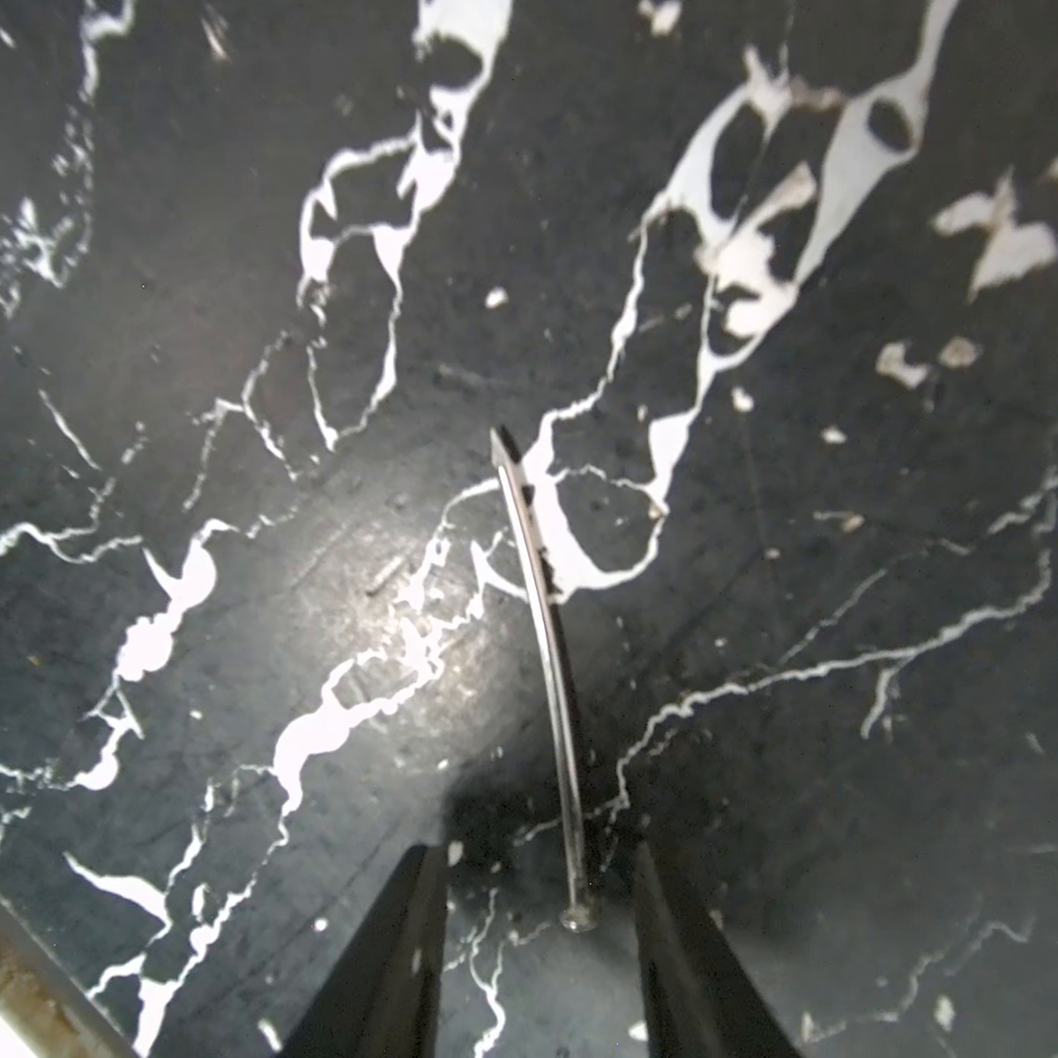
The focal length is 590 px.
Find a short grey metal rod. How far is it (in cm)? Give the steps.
Position in the image: (584, 905)
Edge pixels: (513, 452), (584, 930)
Apparent span = √((584 - 513)² + (930 - 452)²) = 483 px
True span ≈ 7.6 cm
Distance from the camera = focal length × true span / apparent span = 590 × 7.6 / 483 = 9.3 cm
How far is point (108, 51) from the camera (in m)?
0.095
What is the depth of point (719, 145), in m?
0.084
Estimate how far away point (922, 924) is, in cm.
9.2
